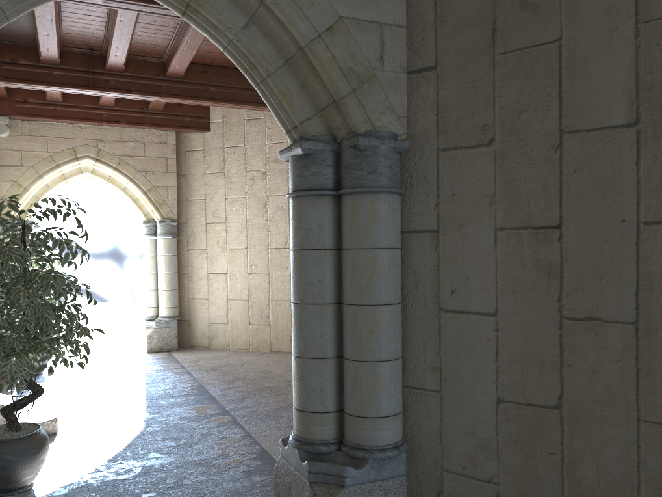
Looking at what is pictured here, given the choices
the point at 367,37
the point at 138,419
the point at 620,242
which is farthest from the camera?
the point at 138,419

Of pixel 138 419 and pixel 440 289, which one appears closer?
pixel 440 289

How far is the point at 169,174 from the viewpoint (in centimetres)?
772

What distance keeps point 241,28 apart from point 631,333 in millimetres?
1851

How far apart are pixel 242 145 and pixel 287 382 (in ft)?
11.2

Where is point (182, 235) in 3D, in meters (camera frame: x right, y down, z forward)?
(-2.06, -0.17, 7.97)

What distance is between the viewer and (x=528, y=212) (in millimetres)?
2201

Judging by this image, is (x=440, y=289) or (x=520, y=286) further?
(x=440, y=289)

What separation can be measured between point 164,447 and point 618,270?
3020mm

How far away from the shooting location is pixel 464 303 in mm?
2356

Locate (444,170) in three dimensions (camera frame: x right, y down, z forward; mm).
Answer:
(471, -325, 2417)

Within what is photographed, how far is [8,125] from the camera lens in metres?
6.91

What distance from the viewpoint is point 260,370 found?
6300 mm

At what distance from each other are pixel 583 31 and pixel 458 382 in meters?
1.41

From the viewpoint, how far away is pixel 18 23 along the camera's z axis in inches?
201

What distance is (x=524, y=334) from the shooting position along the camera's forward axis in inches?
86.8

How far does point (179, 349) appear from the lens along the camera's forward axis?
25.8 ft

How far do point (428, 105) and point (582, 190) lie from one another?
28.9 inches

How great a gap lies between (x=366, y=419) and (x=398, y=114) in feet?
4.18

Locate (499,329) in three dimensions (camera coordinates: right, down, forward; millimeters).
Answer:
(668, 320, 2265)

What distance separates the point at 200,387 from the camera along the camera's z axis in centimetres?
551

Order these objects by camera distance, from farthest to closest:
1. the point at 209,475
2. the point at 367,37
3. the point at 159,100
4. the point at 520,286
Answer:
the point at 159,100 > the point at 209,475 > the point at 367,37 > the point at 520,286

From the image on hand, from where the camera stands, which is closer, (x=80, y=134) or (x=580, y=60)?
(x=580, y=60)
